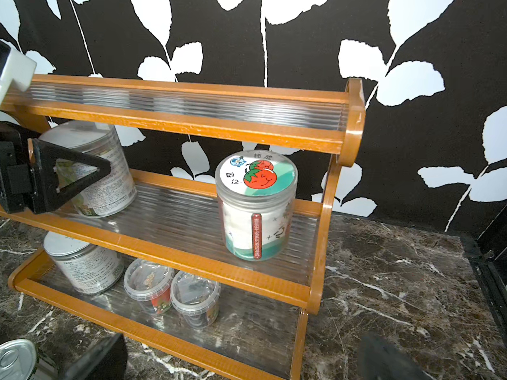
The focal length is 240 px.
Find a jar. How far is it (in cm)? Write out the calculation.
Location: (255, 175)
Opposite edges: (219, 208), (293, 202)
Span in pixels = sqrt((293 - 219)**2 + (208 - 202)**2) = 74 px
Real span ~ 7.3 cm
Distance from the camera = focal length * real span / span in pixels = 240 * 7.3 / 74 = 23.7 cm
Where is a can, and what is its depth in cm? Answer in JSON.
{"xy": [15, 369], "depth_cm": 29.0}
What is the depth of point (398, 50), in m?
0.37
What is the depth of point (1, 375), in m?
0.29
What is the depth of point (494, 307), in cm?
39.4
